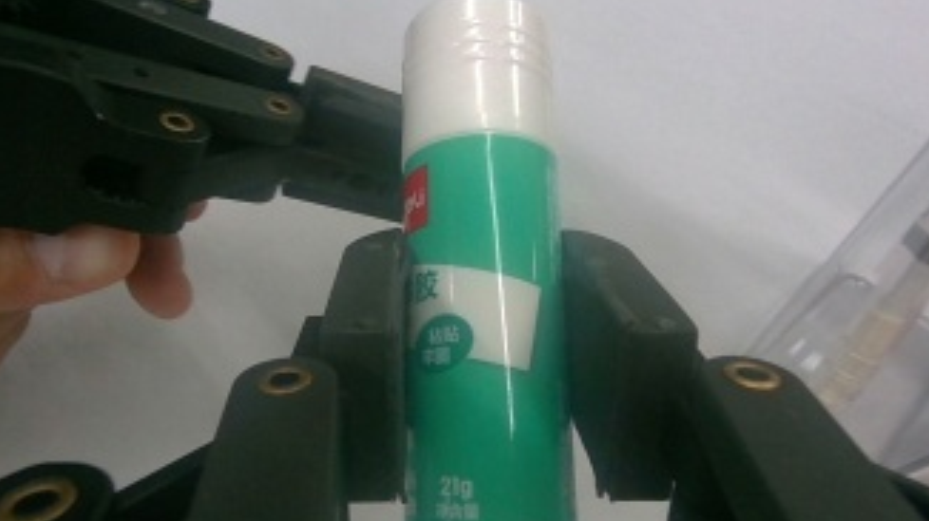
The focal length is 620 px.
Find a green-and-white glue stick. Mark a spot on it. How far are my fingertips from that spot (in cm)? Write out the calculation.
Where the fingertips would meet: at (486, 323), depth ≈ 11.2 cm
Green-and-white glue stick: at (491, 516), depth ≈ 6.9 cm
Forward = object depth − fingertip depth = 6.9 − 11.2 = -4.3 cm
Right of the fingertips ≈ -0.3 cm
Down from the fingertips ≈ 1.9 cm
Total distance = √(forward² + right² + down²) = √((-4.3)² + (-0.3)² + 1.9²) = 4.7 cm
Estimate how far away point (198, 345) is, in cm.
19.1
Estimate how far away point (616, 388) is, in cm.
7.1
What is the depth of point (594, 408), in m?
0.08
